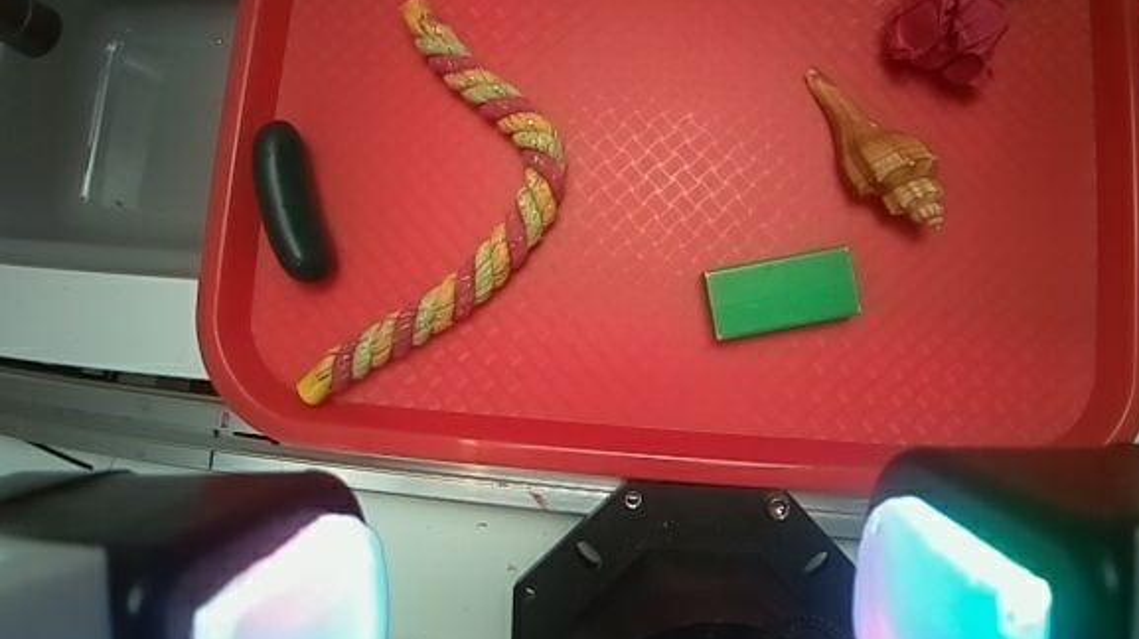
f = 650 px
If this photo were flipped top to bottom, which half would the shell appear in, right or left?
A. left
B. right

B.

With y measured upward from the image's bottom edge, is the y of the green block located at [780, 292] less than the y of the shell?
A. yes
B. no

A.

